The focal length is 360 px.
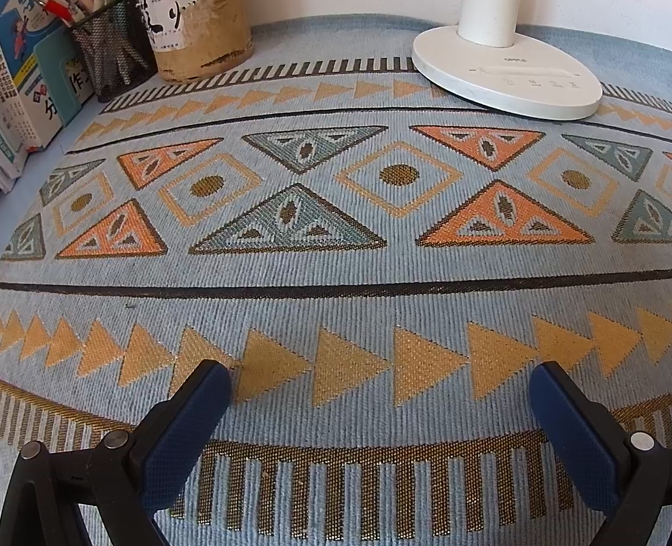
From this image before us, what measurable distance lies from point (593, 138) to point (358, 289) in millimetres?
194

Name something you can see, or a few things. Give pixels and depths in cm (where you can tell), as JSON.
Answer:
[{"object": "patterned blue cloth", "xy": [357, 280], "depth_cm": 13.7}, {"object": "bamboo pen holder", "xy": [197, 18], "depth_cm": 21.8}, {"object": "black mesh pen cup", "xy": [113, 45]}]

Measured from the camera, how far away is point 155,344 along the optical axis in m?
0.129

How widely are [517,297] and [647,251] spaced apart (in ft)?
0.285

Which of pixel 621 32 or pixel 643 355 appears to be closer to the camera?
pixel 643 355

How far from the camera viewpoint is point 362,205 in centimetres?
15.9

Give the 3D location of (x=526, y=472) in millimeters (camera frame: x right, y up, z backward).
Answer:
(59, -65, -89)

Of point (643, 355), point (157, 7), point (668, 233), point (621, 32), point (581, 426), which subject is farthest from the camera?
point (621, 32)

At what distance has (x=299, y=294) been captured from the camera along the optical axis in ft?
0.446

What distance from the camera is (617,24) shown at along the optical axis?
0.230 m

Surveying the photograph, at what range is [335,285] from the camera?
0.137m

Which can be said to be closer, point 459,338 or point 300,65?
point 459,338

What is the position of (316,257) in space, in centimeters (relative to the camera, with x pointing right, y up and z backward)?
(-0.8, 0.6, -14.6)

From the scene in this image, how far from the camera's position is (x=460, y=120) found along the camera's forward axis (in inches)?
7.62

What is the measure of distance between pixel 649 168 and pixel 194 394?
10.90 inches

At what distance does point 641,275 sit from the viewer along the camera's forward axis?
122 millimetres

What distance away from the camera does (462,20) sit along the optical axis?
230 mm
